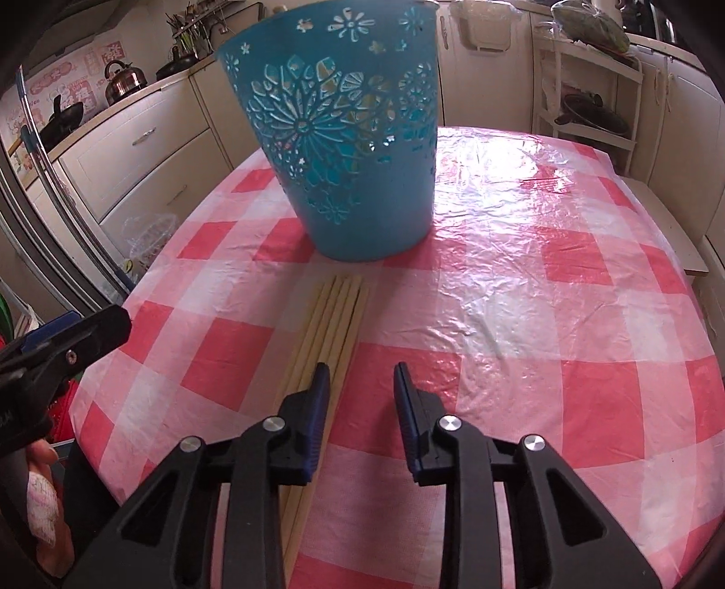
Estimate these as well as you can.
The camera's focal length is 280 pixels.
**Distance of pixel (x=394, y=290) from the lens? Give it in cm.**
Approximately 17 centimetres.

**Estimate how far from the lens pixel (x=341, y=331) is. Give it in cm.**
Approximately 15 centimetres.

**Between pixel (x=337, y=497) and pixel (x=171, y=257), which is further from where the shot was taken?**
Pixel (x=171, y=257).

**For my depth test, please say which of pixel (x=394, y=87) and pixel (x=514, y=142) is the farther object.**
Pixel (x=514, y=142).

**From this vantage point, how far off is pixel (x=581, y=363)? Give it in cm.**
Approximately 11 centimetres.

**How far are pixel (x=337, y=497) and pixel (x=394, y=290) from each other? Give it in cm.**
Approximately 12 centimetres.

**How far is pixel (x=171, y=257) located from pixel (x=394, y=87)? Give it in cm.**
Approximately 27 centimetres.

